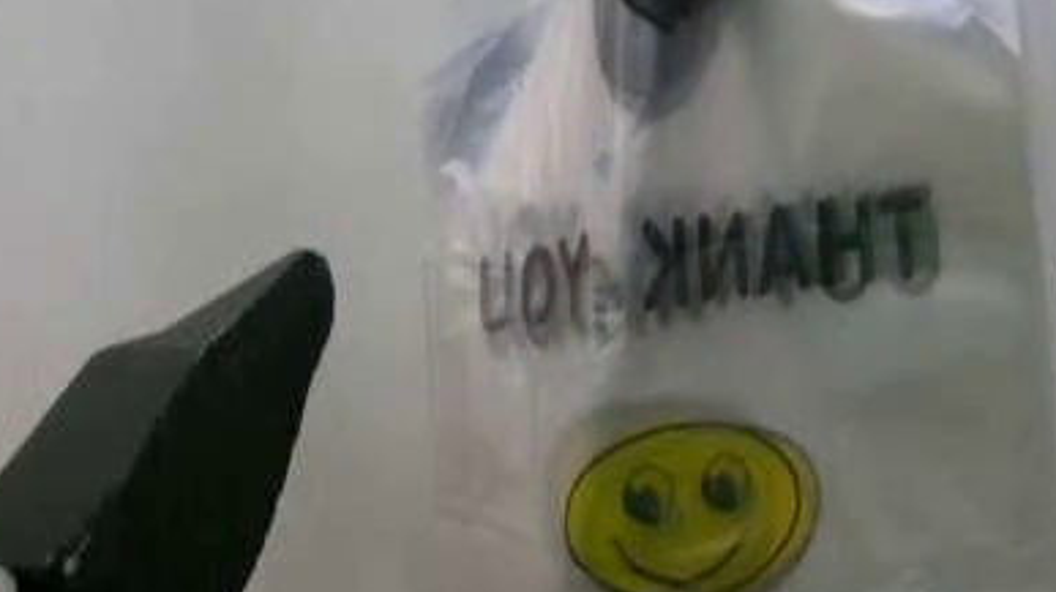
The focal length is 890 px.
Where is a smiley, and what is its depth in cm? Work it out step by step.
Location: (688, 516)
Opposite edges: (566, 516), (814, 516)
Apparent span = 814 - 566 = 248 px
Actual span ≈ 10.9 cm
Distance from the camera = focal length · actual span / apparent span = 890 · 10.9 / 248 = 39.1 cm
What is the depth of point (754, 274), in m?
0.39
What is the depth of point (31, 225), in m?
0.67
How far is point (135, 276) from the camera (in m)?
0.62
